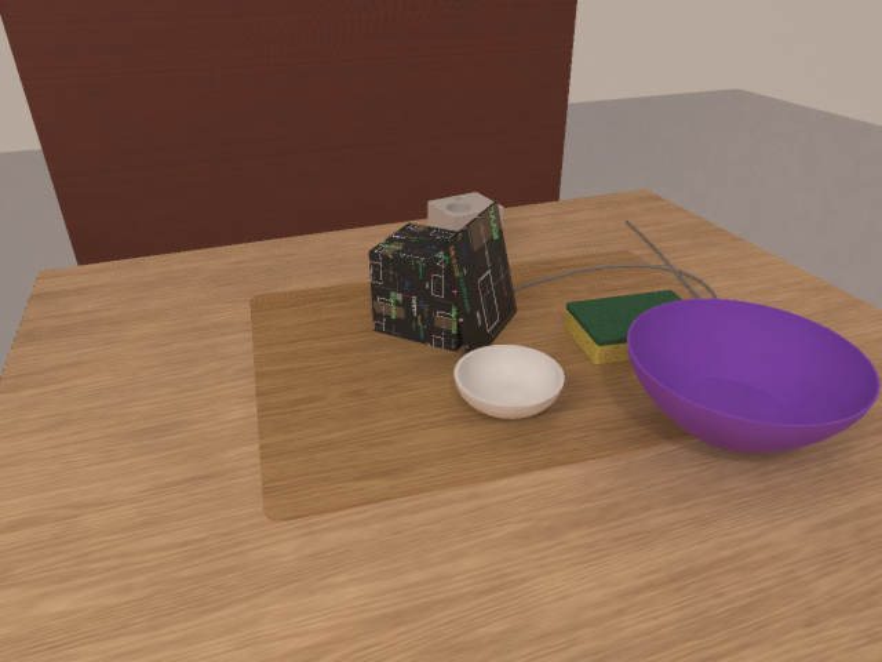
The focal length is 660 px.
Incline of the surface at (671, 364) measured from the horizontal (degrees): 46
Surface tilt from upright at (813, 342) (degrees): 24
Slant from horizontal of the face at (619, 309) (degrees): 0
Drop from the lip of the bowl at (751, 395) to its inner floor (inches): 2
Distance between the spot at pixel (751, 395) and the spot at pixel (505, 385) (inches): 7
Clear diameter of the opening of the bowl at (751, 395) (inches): 6
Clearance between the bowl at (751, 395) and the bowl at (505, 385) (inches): 2
